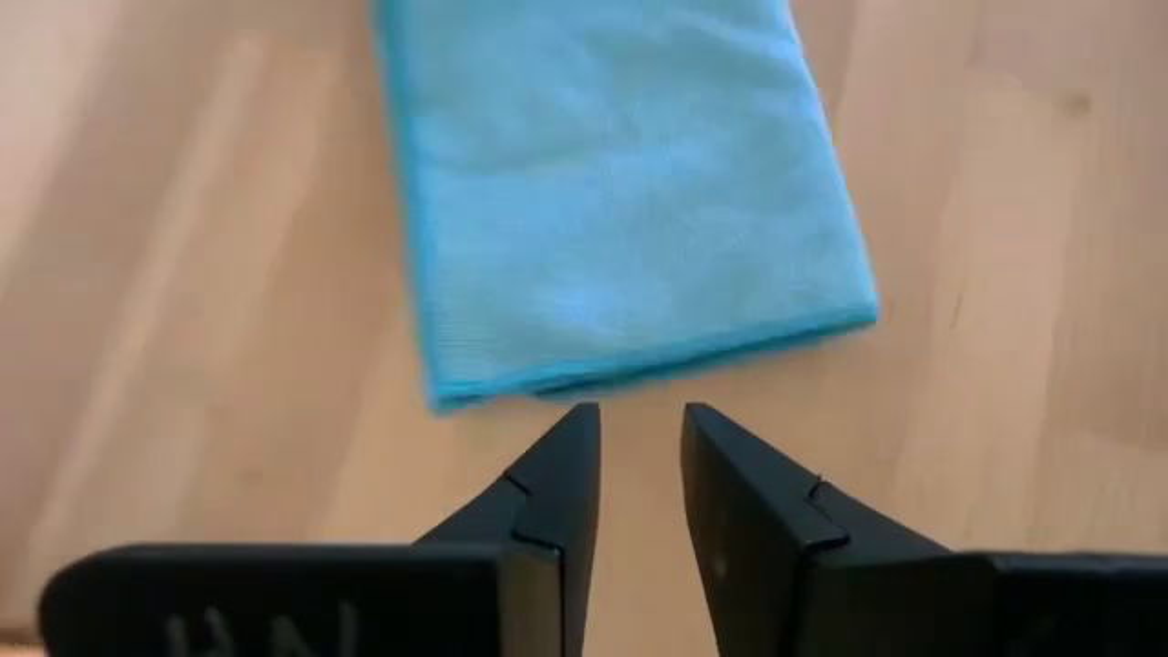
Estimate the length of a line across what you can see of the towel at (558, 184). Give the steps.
True size ≈ 14.9 cm
Edge pixels: (405, 206), (831, 146)
Apparent size = √((831 − 405)² + (206 − 146)²) = 430 px
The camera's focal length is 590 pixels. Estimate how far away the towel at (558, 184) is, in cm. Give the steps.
Depth = focal length × true size ÷ apparent size = 590 × 14.9 ÷ 430 = 20.4 cm
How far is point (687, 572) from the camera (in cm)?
19.2
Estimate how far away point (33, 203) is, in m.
0.213
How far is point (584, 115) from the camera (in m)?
0.207
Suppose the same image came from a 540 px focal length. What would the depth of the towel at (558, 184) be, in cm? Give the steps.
Depth = focal length × true size ÷ apparent size = 540 × 14.9 ÷ 430 = 18.7 cm
